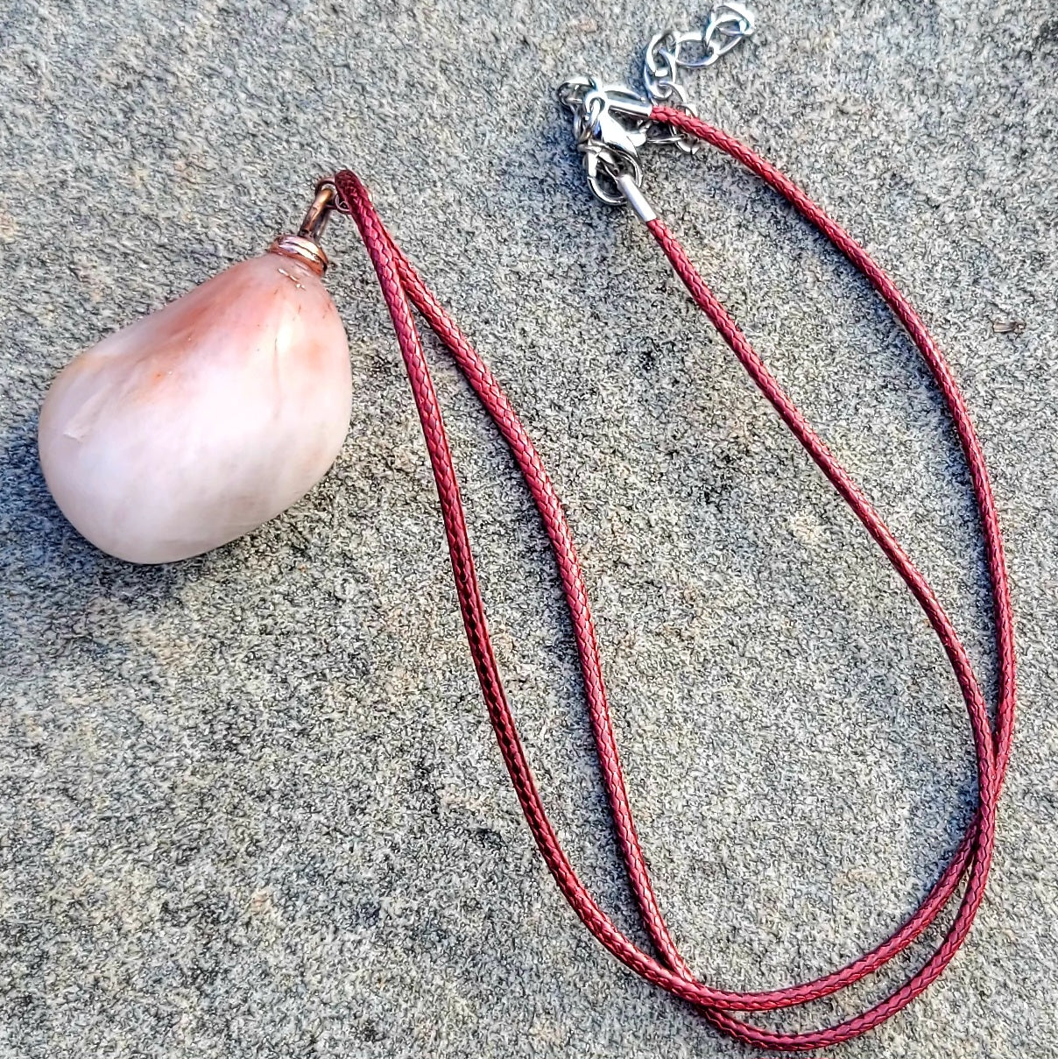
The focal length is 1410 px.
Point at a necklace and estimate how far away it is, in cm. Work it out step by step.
Location: (292, 455)
Edge pixels: (203, 285), (990, 819)
Apparent span = sqrt((990 - 203)^2 + (819 - 285)^2) = 951 px
Actual span: about 9.8 cm
Depth = focal length * actual span / apparent span = 1410 * 9.8 / 951 = 14.5 cm
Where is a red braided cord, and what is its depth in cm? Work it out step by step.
Location: (582, 623)
Edge pixels: (348, 172), (887, 1017)
Apparent span = sqrt((887 - 348)^2 + (1017 - 172)^2) = 1002 px
Actual span: about 10.9 cm
Depth = focal length * actual span / apparent span = 1410 * 10.9 / 1002 = 15.3 cm
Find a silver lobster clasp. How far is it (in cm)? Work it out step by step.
Location: (607, 132)
Edge pixels: (594, 77), (623, 202)
Apparent span = sqrt((623 - 594)^2 + (202 - 77)^2) = 128 px
Actual span: about 1.5 cm
Depth = focal length * actual span / apparent span = 1410 * 1.5 / 128 = 16.5 cm
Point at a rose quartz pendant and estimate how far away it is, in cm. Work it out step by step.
Location: (203, 410)
Edge pixels: (76, 527), (330, 194)
Apparent span = sqrt((330 - 76)^2 + (527 - 194)^2) = 419 px
Actual span: about 4.2 cm
Depth = focal length * actual span / apparent span = 1410 * 4.2 / 419 = 14.1 cm
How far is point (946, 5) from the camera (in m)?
0.17
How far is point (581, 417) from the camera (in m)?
0.16
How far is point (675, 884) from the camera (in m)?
0.15
